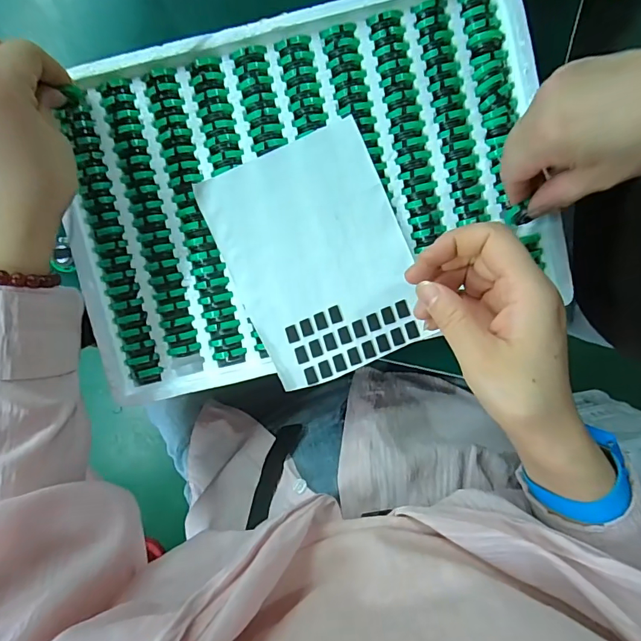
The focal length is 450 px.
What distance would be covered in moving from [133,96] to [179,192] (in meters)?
0.077

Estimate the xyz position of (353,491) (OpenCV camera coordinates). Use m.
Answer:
(0.024, 0.125, 0.326)

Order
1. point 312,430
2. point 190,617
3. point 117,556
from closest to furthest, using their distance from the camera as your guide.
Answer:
1. point 190,617
2. point 117,556
3. point 312,430

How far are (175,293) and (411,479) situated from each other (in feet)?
0.742

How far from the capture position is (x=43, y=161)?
0.865ft

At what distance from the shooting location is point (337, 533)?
28.7 centimetres

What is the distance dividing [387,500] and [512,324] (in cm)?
16.0

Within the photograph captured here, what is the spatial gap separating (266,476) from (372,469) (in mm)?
97

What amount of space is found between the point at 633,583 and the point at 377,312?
0.695 ft

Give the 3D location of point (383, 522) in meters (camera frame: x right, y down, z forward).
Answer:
(0.040, 0.128, 0.283)

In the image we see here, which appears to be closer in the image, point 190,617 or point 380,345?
point 190,617

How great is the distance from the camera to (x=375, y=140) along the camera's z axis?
0.335m

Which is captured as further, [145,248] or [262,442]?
[262,442]

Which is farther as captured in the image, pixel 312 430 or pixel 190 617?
pixel 312 430

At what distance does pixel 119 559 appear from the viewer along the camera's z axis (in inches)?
12.30

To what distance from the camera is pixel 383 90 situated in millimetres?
330

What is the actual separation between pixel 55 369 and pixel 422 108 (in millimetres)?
318

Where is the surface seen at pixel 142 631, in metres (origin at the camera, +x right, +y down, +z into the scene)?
(-0.082, 0.144, 0.206)

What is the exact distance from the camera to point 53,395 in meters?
0.292

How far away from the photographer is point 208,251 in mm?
340

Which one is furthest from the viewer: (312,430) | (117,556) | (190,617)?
(312,430)

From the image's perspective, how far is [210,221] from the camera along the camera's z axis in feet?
1.088

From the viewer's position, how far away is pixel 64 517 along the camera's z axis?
281 mm
